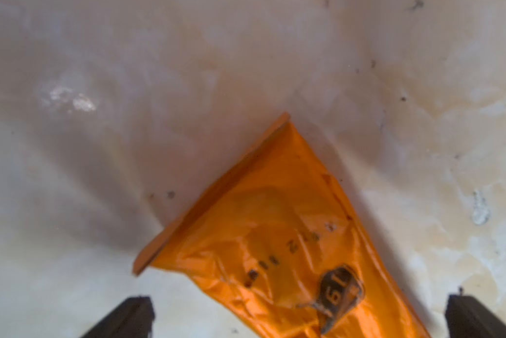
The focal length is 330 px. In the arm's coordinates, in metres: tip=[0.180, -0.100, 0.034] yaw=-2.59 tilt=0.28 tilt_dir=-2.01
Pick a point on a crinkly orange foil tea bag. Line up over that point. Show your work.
Crinkly orange foil tea bag: at (295, 283)
Going straight down, the gripper lands at: (289, 287)
Offset right in the image ≈ 0.001 m
Offset up in the image ≈ 0.000 m
Image right, in the arm's axes = (cos(yaw), sin(yaw)) = (cos(-2.59), sin(-2.59)) = (-0.852, -0.524)
Image up, in the arm's axes = (-sin(yaw), cos(yaw)) = (0.524, -0.852)
Move = offset right × image right + offset up × image up = 0.001 × (-0.852, -0.524) + 0.000 × (0.524, -0.852) = (-0.001, -0.001) m
Goal = tip + move = (0.180, -0.100) + (-0.001, -0.001) = (0.179, -0.101) m
Distance to move = √((-0.001)² + (-0.001)²) = 0.001 m
Lined up to begin with (within 0.02 m)? 0.001 < 0.02, so yes
